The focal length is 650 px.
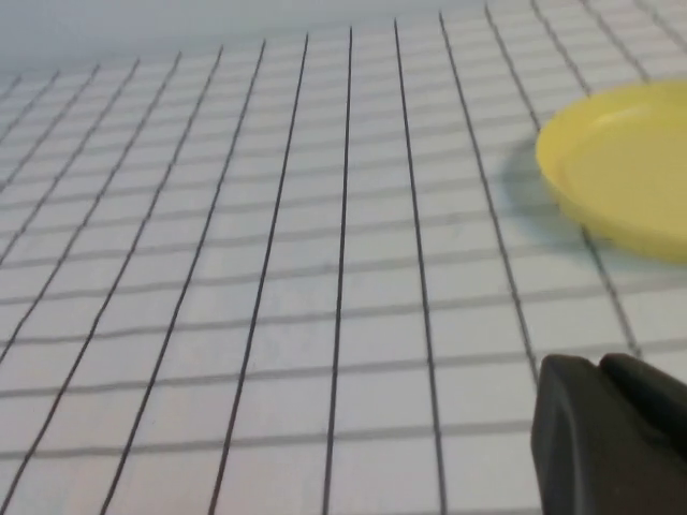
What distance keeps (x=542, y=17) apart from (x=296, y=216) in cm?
37.4

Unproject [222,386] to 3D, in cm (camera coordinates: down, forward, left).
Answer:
(6.1, 32.7, 5.9)

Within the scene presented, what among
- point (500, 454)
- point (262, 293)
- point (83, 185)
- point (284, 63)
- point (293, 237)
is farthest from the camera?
point (284, 63)

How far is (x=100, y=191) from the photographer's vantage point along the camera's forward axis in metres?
0.517

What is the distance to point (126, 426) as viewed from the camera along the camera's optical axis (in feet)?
1.039

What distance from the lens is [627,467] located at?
0.066 meters

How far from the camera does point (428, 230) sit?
0.406m

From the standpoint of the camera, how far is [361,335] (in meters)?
0.342

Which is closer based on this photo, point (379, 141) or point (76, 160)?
point (379, 141)

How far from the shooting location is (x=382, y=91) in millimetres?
580

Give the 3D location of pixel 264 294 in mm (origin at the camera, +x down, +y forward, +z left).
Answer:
(17, 381, 44)

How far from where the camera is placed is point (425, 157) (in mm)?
477

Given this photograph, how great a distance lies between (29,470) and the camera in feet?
0.996

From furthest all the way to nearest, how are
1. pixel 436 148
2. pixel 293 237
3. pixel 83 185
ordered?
pixel 83 185 > pixel 436 148 > pixel 293 237

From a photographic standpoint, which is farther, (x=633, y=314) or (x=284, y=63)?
(x=284, y=63)

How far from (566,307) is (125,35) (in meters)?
0.606

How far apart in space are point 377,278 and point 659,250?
0.492 feet

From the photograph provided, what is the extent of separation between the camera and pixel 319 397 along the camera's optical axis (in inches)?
12.29

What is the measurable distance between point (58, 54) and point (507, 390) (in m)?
0.672

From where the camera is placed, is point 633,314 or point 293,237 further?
point 293,237

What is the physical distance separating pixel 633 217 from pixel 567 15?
34.1 centimetres

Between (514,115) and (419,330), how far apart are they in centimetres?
24.3

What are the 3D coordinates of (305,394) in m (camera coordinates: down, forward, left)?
(0.062, 0.315, 0.017)
